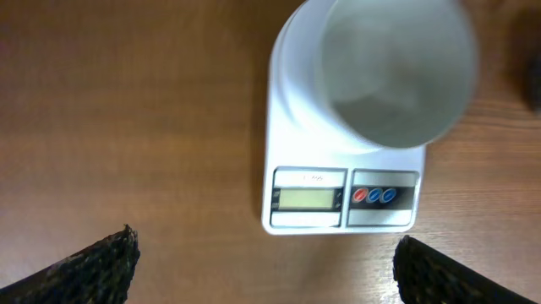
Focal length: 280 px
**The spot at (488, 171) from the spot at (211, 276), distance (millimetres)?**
316 millimetres

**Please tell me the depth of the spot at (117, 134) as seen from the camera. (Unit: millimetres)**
235 millimetres

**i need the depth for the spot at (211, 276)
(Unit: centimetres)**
25.3 centimetres

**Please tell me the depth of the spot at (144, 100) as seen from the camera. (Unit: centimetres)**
23.8 centimetres

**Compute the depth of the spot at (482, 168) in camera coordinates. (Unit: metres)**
0.301 metres

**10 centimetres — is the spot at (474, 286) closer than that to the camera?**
yes

